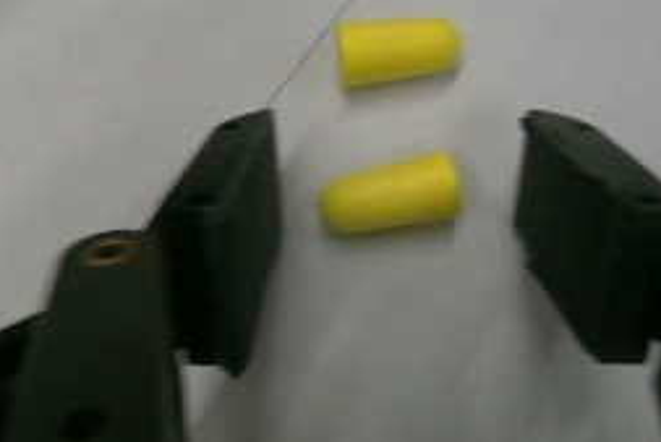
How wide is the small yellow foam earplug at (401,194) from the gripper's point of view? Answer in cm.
1
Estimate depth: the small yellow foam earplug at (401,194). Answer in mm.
99
